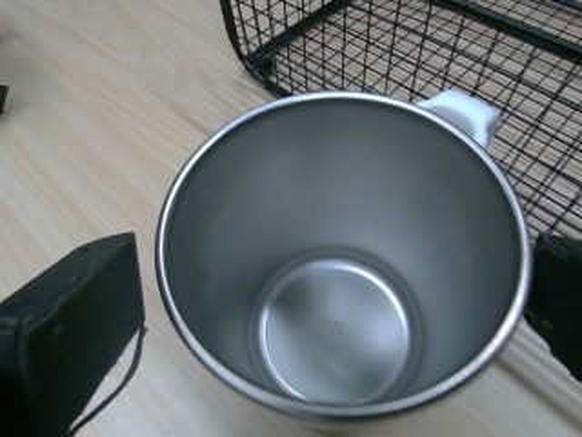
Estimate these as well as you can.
Which has more distance from the camera: the spot at pixel [170, 403] or the white handle? It may not be in the frame, in which case answer 'n/a'.
=> The spot at pixel [170, 403], it's more distant.
Give an estimate of the distance between the spot at pixel [493, 93] and the spot at pixel [542, 101]. Use cm.
=> Around 2.9cm.
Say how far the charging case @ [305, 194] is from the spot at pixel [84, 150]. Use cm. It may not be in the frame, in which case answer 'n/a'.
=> n/a
